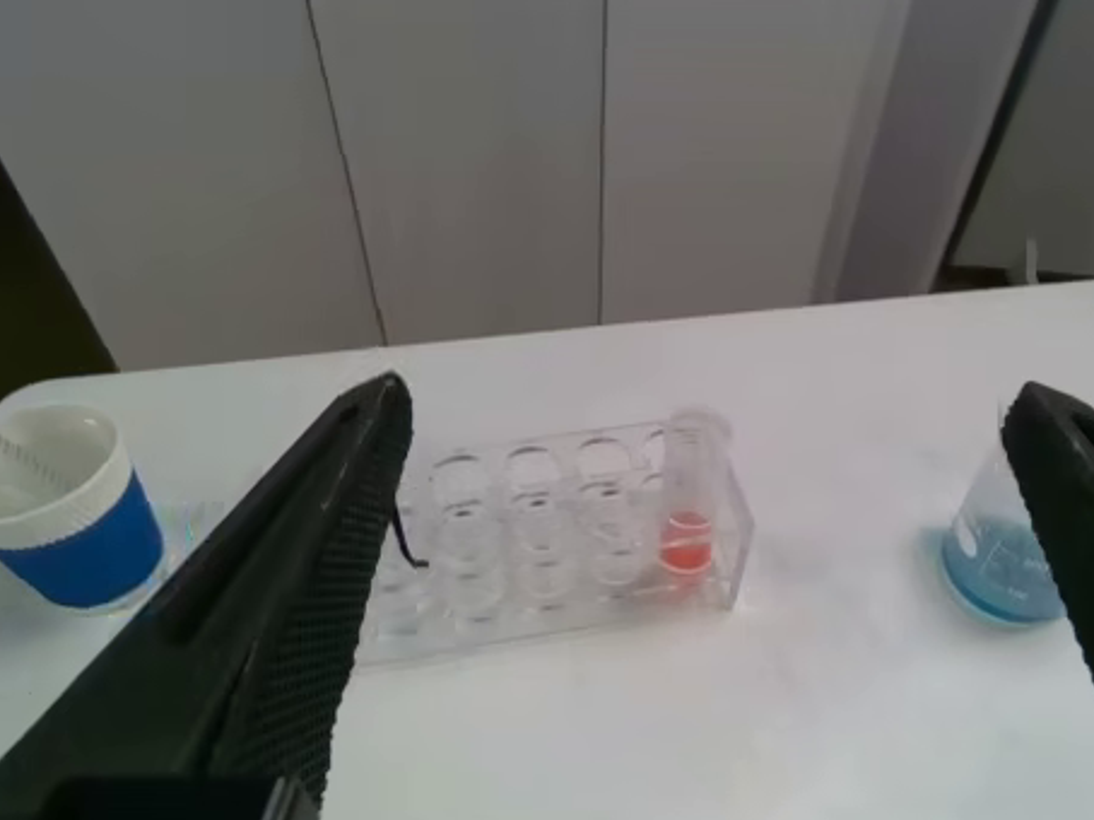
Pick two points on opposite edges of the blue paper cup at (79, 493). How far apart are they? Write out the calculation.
True size ≈ 7.1 cm
Endpoints: (7, 566), (123, 450)
Size in the image = √((123 − 7)² + (566 − 450)²) = 164 px
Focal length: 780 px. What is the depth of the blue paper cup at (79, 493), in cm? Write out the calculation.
Depth = focal length × true size / size in the image = 780 × 7.1 / 164 = 33.8 cm
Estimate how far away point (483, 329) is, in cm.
142.1
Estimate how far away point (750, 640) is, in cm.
40.5
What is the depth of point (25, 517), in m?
0.330
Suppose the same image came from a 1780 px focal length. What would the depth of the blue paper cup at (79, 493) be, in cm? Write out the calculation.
Depth = focal length × true size / size in the image = 1780 × 7.1 / 164 = 77.1 cm
